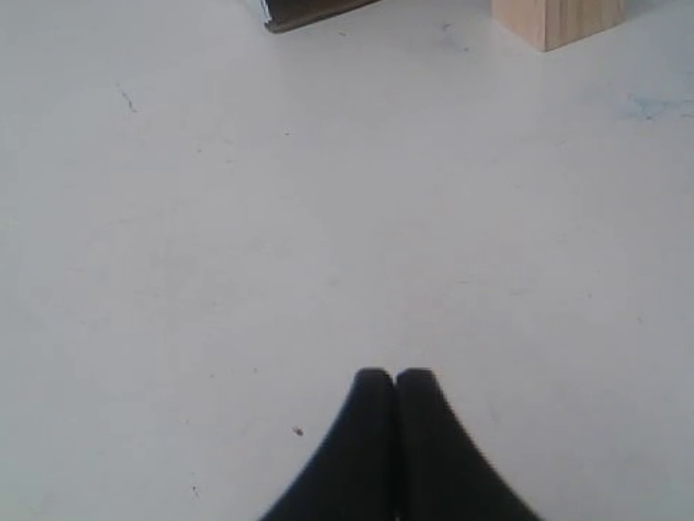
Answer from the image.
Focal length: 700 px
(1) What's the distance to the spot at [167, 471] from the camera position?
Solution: 10.4 inches from the camera.
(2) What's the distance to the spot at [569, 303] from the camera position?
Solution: 11.5 inches from the camera.
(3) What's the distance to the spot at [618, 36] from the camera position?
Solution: 17.3 inches from the camera.
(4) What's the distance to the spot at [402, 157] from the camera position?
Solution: 15.0 inches from the camera.
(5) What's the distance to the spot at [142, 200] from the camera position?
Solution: 15.1 inches from the camera.
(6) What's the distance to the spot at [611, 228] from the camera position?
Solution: 12.5 inches from the camera.
